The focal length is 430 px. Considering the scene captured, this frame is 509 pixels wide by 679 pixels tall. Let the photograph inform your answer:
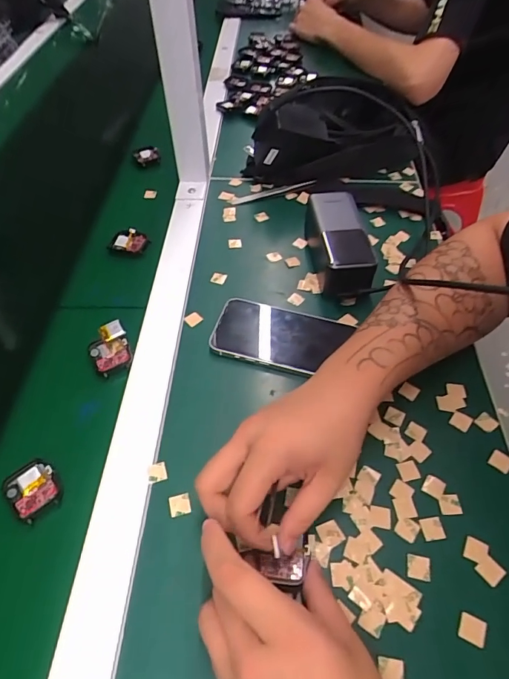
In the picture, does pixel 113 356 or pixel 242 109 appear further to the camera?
pixel 242 109

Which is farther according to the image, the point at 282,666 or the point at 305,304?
the point at 305,304

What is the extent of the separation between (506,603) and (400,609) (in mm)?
75

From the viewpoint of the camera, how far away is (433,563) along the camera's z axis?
0.314 metres

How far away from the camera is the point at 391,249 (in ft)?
1.746

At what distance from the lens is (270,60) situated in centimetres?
90.3

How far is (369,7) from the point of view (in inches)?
44.39

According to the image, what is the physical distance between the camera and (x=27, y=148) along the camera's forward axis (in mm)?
1206

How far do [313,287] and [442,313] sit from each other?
15.8 centimetres

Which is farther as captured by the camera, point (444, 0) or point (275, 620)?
point (444, 0)

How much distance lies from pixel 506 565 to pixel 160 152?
0.669 m

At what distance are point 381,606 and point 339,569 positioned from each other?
0.034 meters

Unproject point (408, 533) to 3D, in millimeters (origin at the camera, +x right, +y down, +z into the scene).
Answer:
(116, 147, 327)

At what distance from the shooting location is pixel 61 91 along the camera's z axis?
120.0cm

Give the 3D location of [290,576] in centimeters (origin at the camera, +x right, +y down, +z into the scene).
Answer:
(2.5, 16.3, 29.9)

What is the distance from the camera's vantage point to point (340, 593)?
0.987ft

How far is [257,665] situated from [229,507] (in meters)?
0.086

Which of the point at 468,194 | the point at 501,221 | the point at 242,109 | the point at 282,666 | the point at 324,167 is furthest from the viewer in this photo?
the point at 468,194

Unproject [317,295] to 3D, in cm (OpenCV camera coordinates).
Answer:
(7.1, -4.9, 48.2)

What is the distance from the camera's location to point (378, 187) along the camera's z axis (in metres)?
0.603

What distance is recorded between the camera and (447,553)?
0.318 meters

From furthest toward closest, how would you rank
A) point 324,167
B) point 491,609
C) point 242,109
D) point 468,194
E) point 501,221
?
1. point 468,194
2. point 242,109
3. point 324,167
4. point 501,221
5. point 491,609

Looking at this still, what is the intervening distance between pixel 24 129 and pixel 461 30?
1061 mm
